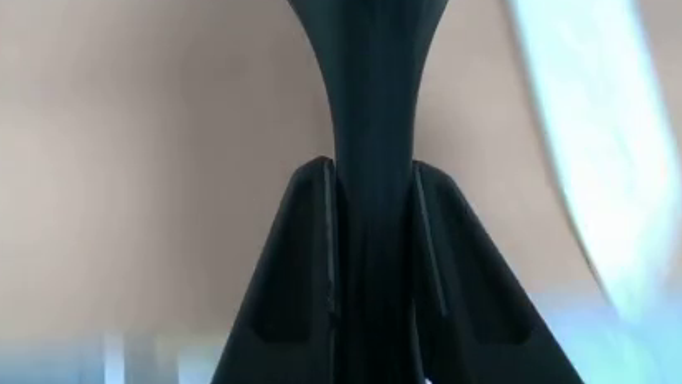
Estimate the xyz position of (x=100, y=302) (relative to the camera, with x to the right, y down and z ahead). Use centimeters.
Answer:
(-9.1, 4.2, 20.2)

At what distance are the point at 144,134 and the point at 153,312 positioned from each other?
7.1 cm

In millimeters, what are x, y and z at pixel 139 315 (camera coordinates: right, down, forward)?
(-75, 46, 200)

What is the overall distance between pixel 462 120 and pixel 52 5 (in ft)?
0.60

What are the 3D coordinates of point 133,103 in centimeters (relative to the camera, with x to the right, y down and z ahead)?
(-8.6, -3.7, 22.2)

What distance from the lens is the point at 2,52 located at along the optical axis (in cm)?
22.8

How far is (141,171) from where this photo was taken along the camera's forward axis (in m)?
0.21

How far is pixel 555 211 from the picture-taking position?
0.20 metres

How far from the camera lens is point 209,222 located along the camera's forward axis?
0.682 feet

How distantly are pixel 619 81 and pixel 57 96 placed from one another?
0.23m

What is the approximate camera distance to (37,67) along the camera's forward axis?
0.747 feet

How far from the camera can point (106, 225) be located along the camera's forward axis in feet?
0.69

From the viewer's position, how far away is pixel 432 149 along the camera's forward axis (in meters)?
0.21

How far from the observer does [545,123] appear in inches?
8.12

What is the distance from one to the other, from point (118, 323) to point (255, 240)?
0.06m

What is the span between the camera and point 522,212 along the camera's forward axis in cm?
20.4

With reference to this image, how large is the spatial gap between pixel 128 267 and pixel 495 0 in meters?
0.18

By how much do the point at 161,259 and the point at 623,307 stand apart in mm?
173
